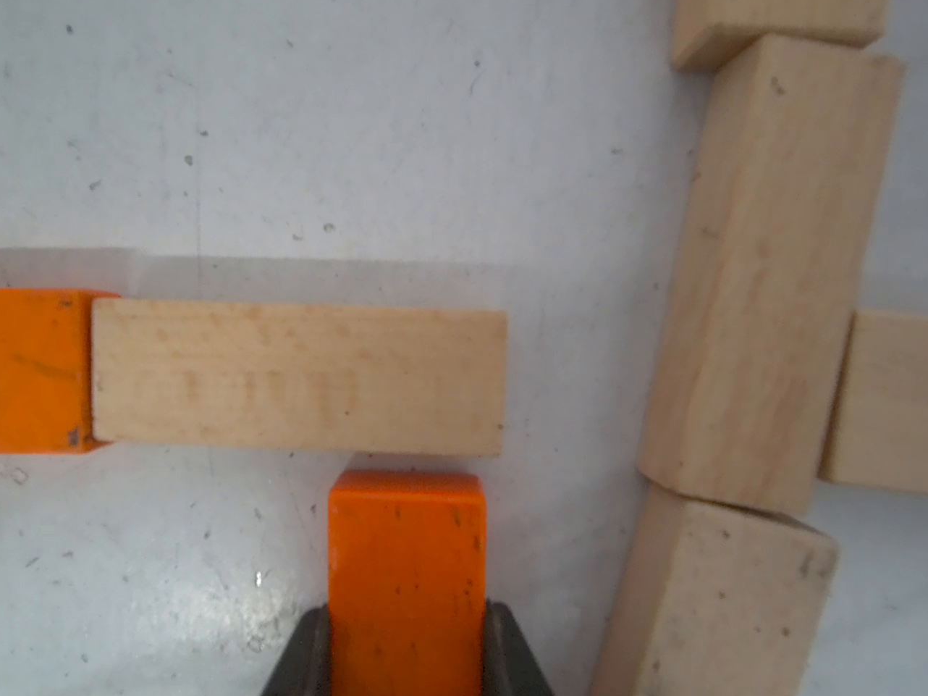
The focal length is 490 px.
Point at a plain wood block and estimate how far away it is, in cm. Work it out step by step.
Position in the image: (300, 379)
Opposite edges: (92, 370), (506, 384)
Size in the image = sqrt((506 - 92)^2 + (384 - 370)^2) = 414 px
True size: about 7.6 cm
Depth = focal length * true size / size in the image = 490 * 7.6 / 414 = 9.0 cm
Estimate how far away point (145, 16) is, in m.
0.098
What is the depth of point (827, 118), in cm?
8.4
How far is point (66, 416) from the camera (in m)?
0.090
